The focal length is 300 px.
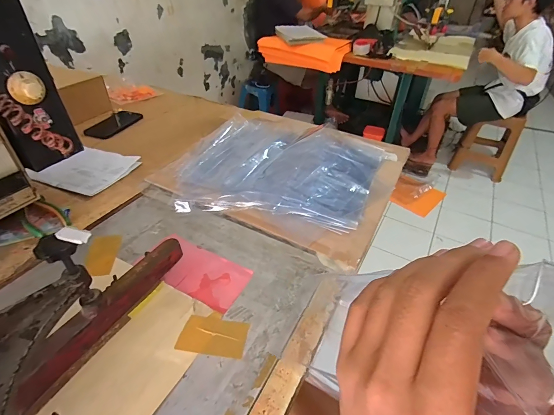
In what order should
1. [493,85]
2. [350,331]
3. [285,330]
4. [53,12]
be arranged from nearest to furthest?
[350,331] → [285,330] → [53,12] → [493,85]

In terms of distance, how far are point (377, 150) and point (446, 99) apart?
75.82 inches

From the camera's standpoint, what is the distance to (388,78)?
2.506 m

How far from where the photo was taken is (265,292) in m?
0.440

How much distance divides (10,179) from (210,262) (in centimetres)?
32.2

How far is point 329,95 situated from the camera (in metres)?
2.406

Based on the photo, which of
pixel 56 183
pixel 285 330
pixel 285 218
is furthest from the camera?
pixel 56 183

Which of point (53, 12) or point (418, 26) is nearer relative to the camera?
point (53, 12)

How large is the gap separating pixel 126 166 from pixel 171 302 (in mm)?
391

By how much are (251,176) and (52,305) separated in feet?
1.368

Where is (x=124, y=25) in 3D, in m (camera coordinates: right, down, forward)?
(-0.845, -1.005, 1.664)

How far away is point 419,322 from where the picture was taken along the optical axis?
0.469ft

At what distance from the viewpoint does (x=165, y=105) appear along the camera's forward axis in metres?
0.992

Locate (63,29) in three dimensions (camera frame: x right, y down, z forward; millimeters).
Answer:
(-1004, -842, 1420)

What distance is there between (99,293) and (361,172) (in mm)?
535

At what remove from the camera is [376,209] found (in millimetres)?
581

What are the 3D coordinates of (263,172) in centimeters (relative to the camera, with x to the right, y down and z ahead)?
(-2.9, -7.5, 64.6)

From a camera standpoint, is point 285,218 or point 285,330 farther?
point 285,218

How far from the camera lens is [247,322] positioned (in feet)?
1.323

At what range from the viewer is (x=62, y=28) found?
4.637ft

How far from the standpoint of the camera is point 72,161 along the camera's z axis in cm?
70.2

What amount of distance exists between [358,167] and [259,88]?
1962 mm

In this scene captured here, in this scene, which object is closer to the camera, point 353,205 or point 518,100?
point 353,205
